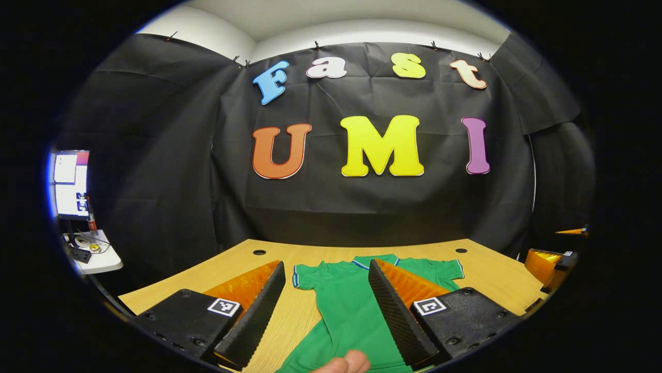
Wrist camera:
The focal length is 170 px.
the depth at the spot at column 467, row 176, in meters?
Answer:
Maybe 0.604 m.
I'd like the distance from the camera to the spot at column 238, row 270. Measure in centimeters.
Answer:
About 43.1 cm from the camera.
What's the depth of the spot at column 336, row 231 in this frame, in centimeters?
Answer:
It's roughly 70.8 cm from the lens.
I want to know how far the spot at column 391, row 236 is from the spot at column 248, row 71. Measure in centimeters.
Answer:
140.9 cm
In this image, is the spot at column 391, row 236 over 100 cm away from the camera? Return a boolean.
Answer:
False
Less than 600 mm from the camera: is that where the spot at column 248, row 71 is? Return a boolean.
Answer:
False
